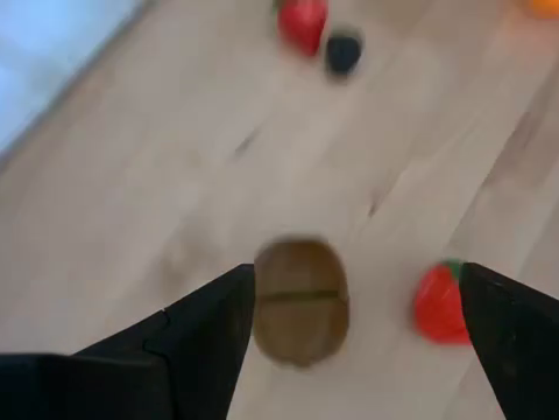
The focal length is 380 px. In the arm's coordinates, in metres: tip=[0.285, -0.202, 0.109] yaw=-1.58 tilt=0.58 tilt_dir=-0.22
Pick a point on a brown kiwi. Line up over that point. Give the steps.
Brown kiwi: at (301, 319)
Going straight down, the gripper lands at: (314, 287)
Error right in the picture ~ -0.006 m
Error up in the picture ~ -0.014 m
Picture right, in the arm's axes = (cos(yaw), sin(yaw)) = (cos(-1.58), sin(-1.58)) = (-0.009, -1.000)
Picture up, in the arm's axes = (-sin(yaw), cos(yaw)) = (1.000, -0.009)
Move = error right * picture right + error up * picture up = -0.006 * (-0.009, -1.000) + (-0.014) * (1.000, -0.009) = (-0.014, 0.006) m
Target = tip + move = (0.285, -0.202) + (-0.014, 0.006) = (0.271, -0.196) m
Distance to move = sqrt((-0.014)**2 + 0.006**2) = 0.015 m
Lined up before moving (within 0.02 m)? 0.015 < 0.02, so yes
